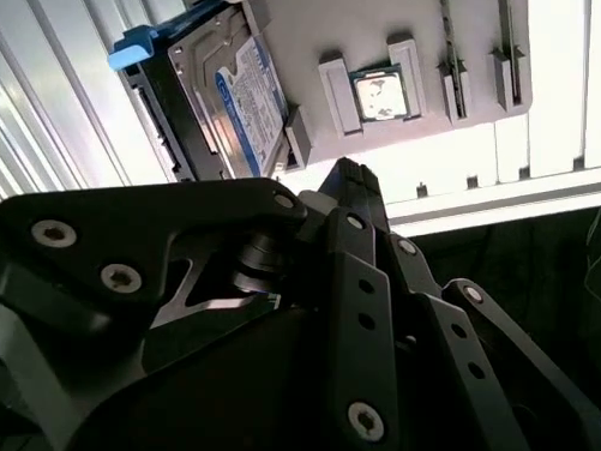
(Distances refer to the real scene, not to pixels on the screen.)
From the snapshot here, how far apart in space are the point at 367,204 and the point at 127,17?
269mm

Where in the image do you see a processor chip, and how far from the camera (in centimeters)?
(378, 94), 32.3 centimeters

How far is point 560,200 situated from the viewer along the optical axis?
1.208 ft

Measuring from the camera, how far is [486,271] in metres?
1.37

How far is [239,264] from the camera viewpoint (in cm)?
10.9

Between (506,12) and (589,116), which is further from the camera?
(589,116)

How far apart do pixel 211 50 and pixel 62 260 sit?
175 mm

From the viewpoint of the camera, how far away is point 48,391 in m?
0.07

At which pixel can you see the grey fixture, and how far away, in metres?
(416, 8), 0.298 metres

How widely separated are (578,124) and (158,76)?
0.30 metres

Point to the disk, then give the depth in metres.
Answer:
[252,94], 0.268 metres

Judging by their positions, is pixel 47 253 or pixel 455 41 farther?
pixel 455 41

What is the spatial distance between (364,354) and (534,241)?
1.39 metres

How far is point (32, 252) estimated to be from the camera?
7.0cm

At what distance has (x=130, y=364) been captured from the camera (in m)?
0.07

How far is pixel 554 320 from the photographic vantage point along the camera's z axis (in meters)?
1.45

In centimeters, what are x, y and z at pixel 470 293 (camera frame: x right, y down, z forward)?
(4.4, 1.7, 12.0)

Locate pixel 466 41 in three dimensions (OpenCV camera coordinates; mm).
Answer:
(109, -121, 306)

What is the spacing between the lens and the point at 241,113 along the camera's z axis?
24.5 cm

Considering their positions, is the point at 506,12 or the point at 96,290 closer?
the point at 96,290
